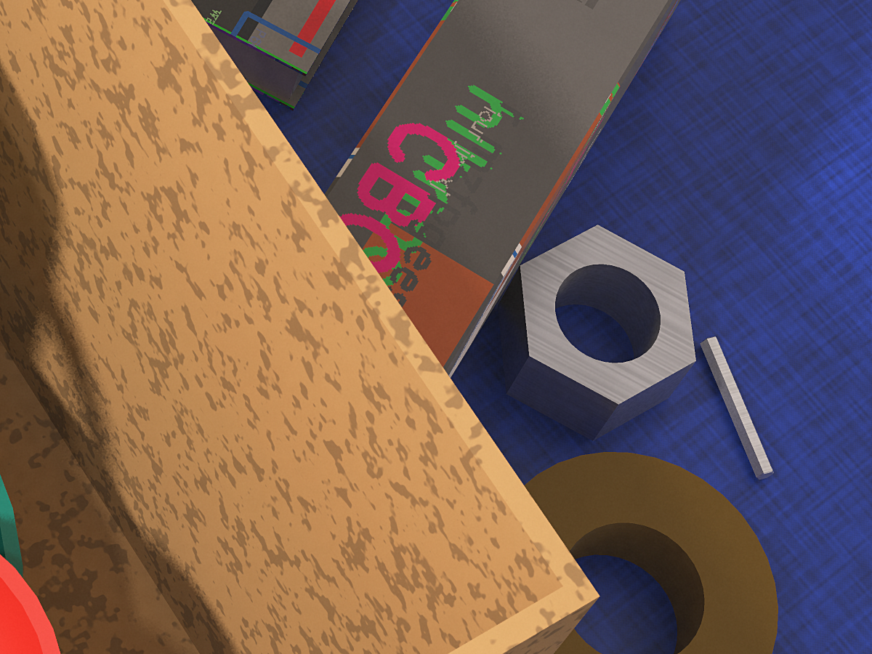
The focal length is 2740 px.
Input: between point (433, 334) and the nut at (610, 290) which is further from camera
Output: The nut at (610, 290)
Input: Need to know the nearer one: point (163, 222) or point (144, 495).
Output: Point (163, 222)
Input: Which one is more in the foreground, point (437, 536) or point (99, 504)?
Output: Point (437, 536)
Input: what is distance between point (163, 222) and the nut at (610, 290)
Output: 16.7 centimeters
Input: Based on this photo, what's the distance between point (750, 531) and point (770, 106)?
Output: 12.4 centimeters
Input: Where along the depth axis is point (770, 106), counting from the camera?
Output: 66.9 centimeters
